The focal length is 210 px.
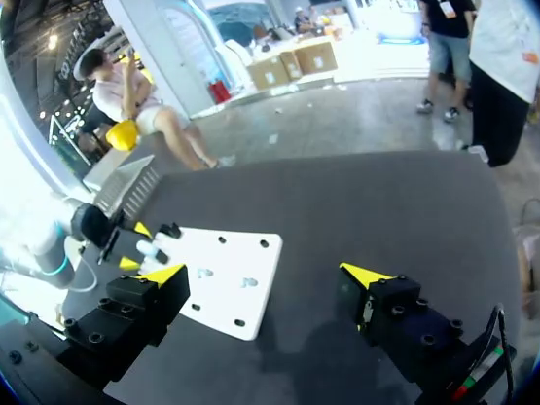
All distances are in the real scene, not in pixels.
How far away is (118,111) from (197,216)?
3.572 ft

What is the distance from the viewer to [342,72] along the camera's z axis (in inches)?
90.75

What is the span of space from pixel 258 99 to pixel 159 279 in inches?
126.37

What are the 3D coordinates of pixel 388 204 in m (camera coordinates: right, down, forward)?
(0.172, 0.005, 0.264)

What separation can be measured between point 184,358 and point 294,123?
208.3 centimetres

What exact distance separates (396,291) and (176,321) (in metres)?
0.33

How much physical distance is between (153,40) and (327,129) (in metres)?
3.13

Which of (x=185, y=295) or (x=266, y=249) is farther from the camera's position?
(x=266, y=249)

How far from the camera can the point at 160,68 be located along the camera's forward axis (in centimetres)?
251.5

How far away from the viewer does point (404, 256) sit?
211 millimetres

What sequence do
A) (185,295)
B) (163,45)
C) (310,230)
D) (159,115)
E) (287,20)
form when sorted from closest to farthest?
(185,295)
(310,230)
(159,115)
(163,45)
(287,20)

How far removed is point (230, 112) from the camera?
9.682ft

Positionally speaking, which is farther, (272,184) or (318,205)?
(272,184)

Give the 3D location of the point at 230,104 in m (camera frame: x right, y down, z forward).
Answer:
(-0.661, -1.606, 3.084)

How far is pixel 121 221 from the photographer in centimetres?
35.6

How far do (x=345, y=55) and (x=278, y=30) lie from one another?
4.166 feet

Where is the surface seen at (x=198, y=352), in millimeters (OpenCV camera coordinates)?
(-104, 218, 226)

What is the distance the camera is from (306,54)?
2.31 meters

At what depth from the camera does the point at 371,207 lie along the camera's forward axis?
0.903ft

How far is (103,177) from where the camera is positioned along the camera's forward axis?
3.291 ft

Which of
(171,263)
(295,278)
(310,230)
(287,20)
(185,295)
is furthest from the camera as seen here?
(287,20)

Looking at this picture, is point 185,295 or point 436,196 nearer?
point 185,295

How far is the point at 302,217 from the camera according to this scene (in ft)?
1.04
